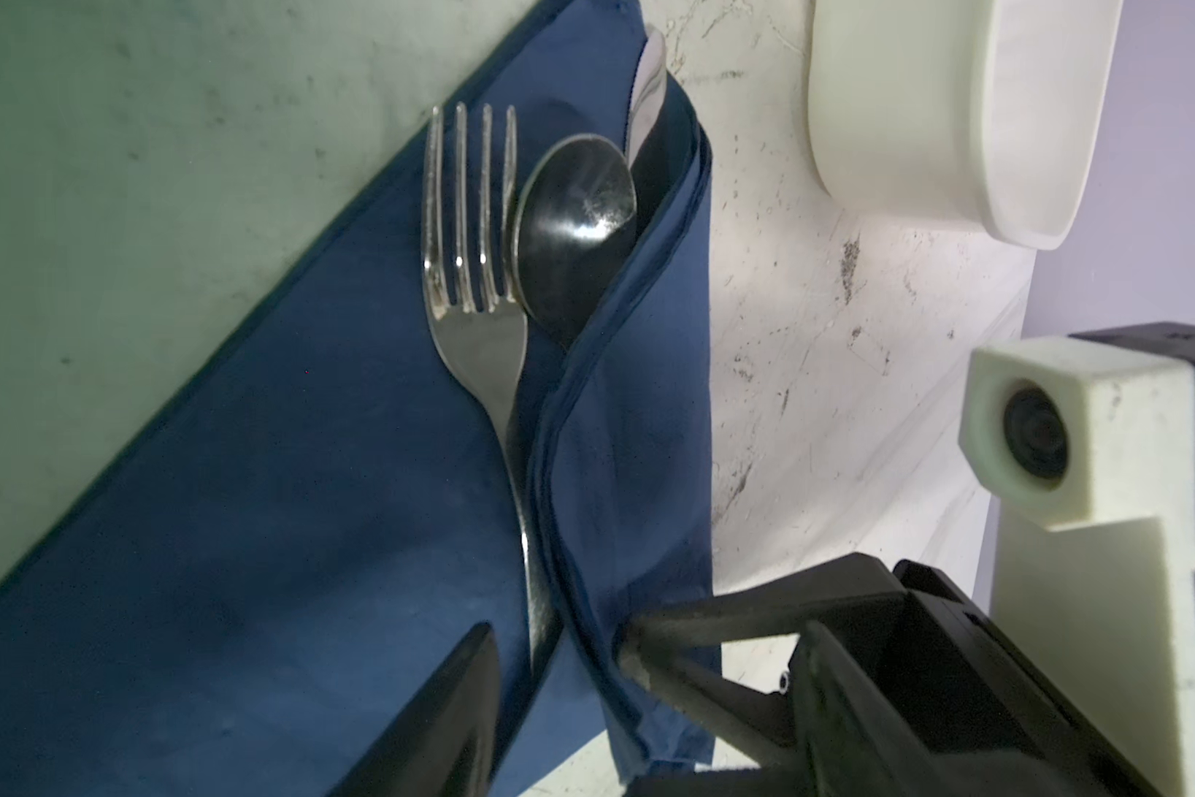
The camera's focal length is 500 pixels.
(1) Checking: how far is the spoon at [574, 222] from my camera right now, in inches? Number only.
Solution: 4.6
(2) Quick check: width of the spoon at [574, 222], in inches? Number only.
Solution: 1.1
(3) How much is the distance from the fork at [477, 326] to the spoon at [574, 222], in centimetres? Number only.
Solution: 3.2
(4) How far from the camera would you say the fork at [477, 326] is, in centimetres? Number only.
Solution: 11.6
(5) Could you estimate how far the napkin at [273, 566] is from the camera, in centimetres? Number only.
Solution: 9.6
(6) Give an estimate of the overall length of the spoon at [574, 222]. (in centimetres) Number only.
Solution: 4.2
